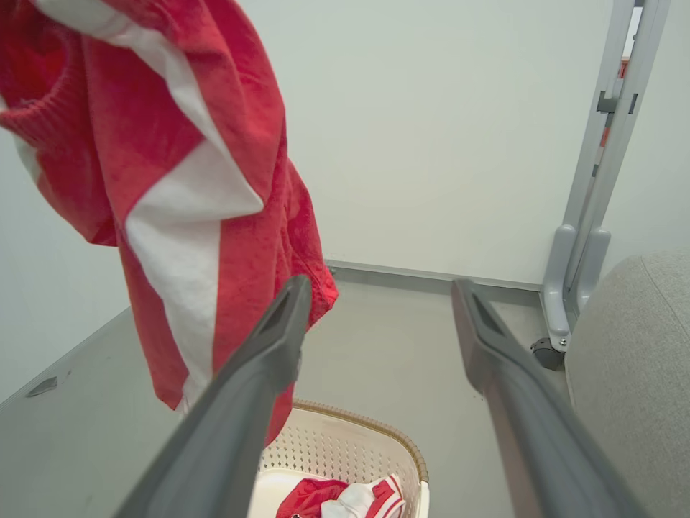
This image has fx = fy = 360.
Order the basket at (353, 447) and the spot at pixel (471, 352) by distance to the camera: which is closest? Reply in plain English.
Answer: It looks like the spot at pixel (471, 352) is nearer.
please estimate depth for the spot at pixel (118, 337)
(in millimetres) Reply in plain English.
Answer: That's 875mm.
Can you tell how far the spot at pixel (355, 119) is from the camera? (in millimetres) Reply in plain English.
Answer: I'd say 748mm.
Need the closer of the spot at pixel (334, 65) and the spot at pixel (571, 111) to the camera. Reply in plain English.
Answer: The spot at pixel (571, 111), by the look of it.
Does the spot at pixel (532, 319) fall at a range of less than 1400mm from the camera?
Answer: Yes.
